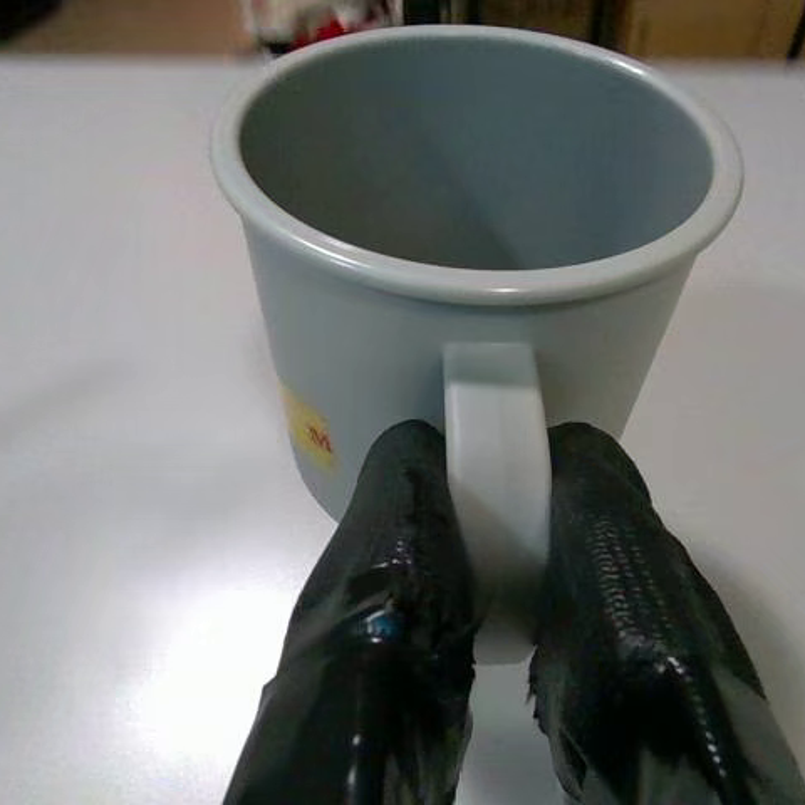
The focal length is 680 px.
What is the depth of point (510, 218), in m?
0.162
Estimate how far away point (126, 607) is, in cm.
16.2
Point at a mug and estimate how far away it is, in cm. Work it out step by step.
Pixel: (480, 208)
Edges: (319, 502), (537, 34)
Size in pixels = √((537 - 319)² + (502 - 34)²) = 516 px
Real size ≈ 11.5 cm
Depth = focal length × real size / size in pixels = 680 × 11.5 / 516 = 15.2 cm
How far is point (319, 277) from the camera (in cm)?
8.8
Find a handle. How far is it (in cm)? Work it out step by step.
Pixel: (495, 418)
Edges: (490, 345), (510, 661)
Size in pixels = √((510 - 490)² + (661 - 345)²) = 317 px
Real size ≈ 3.9 cm
Depth = focal length × real size / size in pixels = 680 × 3.9 / 317 = 8.4 cm
